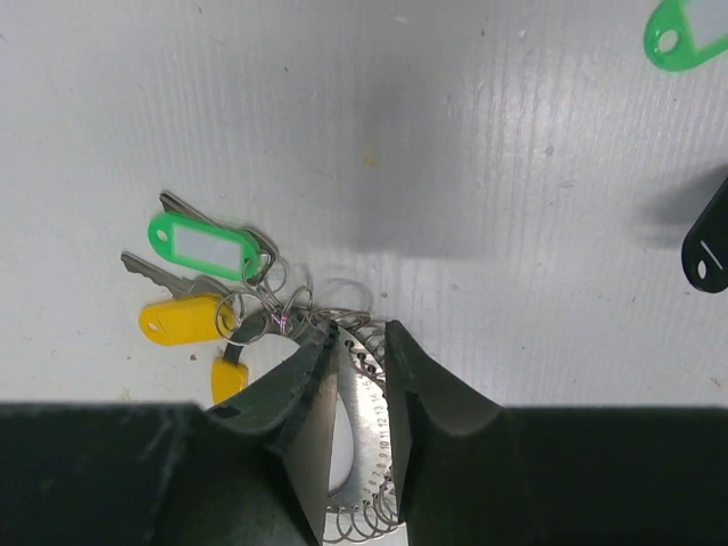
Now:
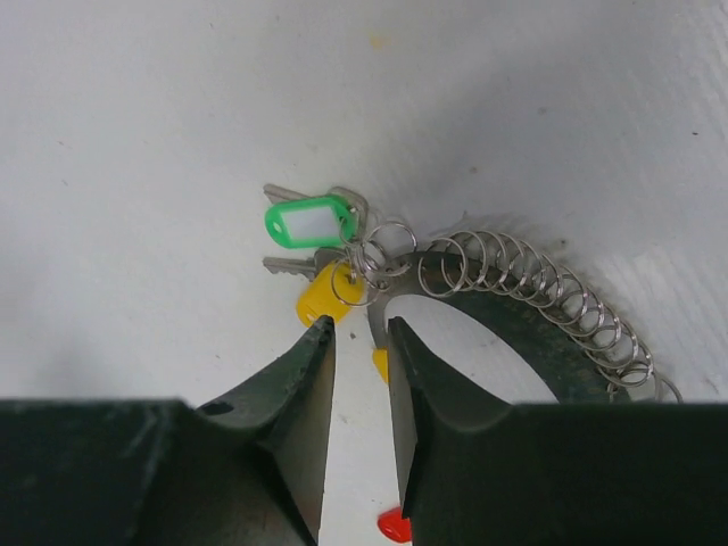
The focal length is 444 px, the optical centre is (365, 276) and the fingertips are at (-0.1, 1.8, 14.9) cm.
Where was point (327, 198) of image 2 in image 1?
[238, 235]
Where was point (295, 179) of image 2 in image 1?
[213, 206]
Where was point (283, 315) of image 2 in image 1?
[118, 311]
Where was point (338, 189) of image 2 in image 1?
[252, 229]
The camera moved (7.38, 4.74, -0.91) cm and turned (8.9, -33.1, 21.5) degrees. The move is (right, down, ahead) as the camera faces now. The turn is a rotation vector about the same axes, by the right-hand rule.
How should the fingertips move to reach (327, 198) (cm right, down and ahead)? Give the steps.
In image 1: (238, 235)
Lens distortion: small
Without the rotation = (238, 235) rotated by (-8.9, 33.1, -21.5) degrees = (503, 305)
Parallax in x = 503 - 327 = 176 px
Pixels from centre = 503 - 365 = 138 px
Depth = (focal length × move right - pixels from centre × move ahead) / parallax = (444 × 7.38 - 138 × (-0.91)) / 176 = (3276.72 - (-125.58)) / 176 = 3402.3 / 176 = 19.3 cm
Right of the camera = (x - centre x) × depth / focal length = (327 - 365) × 19.3 / 444 = -1.7 cm
Down from the camera = (y - centre y) × depth / focal length = (198 - 276) × 19.3 / 444 = -3.4 cm
Offset = (right, down, depth) - fingertips = (-1.7, -3.4, 19.3) - (-0.1, 1.8, 14.9) = (-1.6, -5.2, 4.4) cm
Between the fingers? no
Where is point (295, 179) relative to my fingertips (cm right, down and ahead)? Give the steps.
In image 1: (213, 206)
Lens distortion: small
Without the rotation = (213, 206) rotated by (-8.9, 33.1, -21.5) degrees = (470, 287)
Parallax in x = 470 - 295 = 175 px
Pixels from centre = 470 - 365 = 105 px
Depth = (focal length × move right - pixels from centre × move ahead) / parallax = (444 × 7.38 - 105 × (-0.91)) / 175 = (3276.72 - (-95.55)) / 175 = 3372.27 / 175 = 19.3 cm
Right of the camera = (x - centre x) × depth / focal length = (295 - 365) × 19.3 / 444 = -3.0 cm
Down from the camera = (y - centre y) × depth / focal length = (179 - 276) × 19.3 / 444 = -4.2 cm
Offset = (right, down, depth) - fingertips = (-3.0, -4.2, 19.3) - (-0.1, 1.8, 14.9) = (-2.9, -6.0, 4.4) cm
Between the fingers? no
